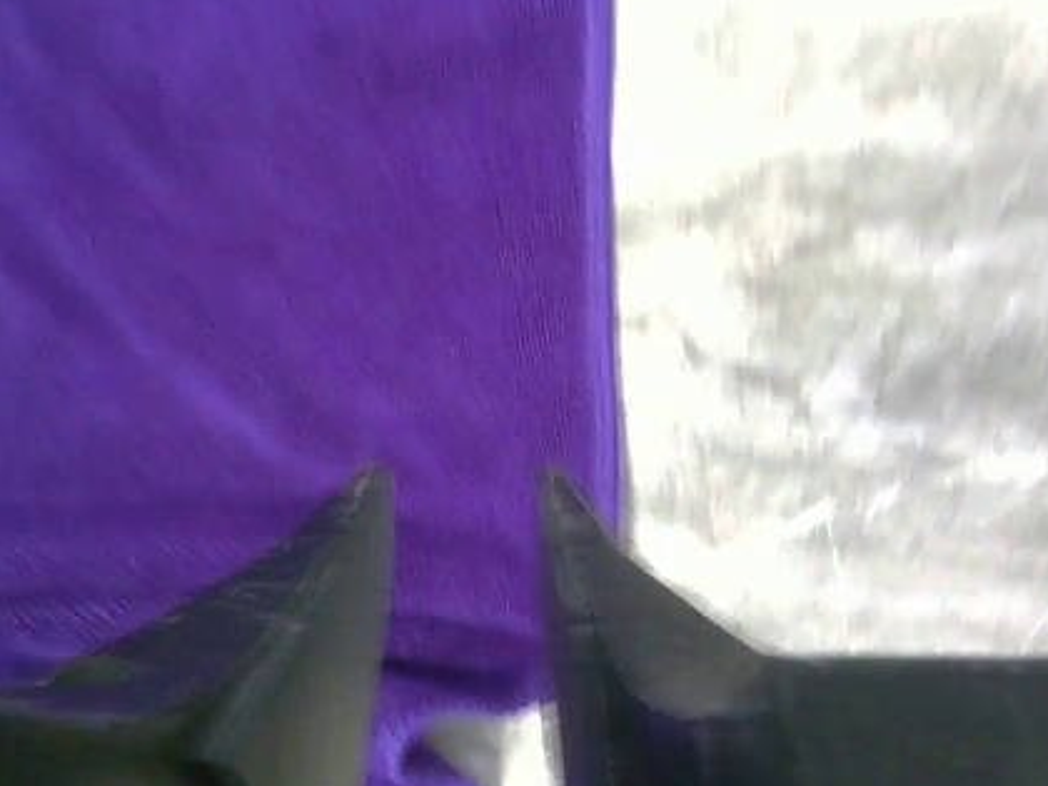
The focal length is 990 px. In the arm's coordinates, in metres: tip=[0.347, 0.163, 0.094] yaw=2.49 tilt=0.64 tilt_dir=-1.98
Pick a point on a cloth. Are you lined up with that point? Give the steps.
Cloth: pixel (143, 128)
Spot straight below the gripper: (535, 366)
Error right in the image ≈ -0.091 m
Error up in the image ≈ 0.053 m
Image right, in the arm's axes = (cos(yaw), sin(yaw)) = (cos(2.49), sin(2.49)) = (-0.795, 0.606)
Image up, in the arm's axes = (-sin(yaw), cos(yaw)) = (-0.606, -0.795)
Move = error right · image right + error up · image up = -0.091 · (-0.795, 0.606) + 0.053 · (-0.606, -0.795) = (0.040, -0.097) m
Goal = tip + move = (0.347, 0.163) + (0.040, -0.097) = (0.387, 0.066) m
Distance to move = √(0.040² + (-0.097)²) = 0.105 m
Lined up (within 0.02 m)? 0.105 ≥ 0.02, so no
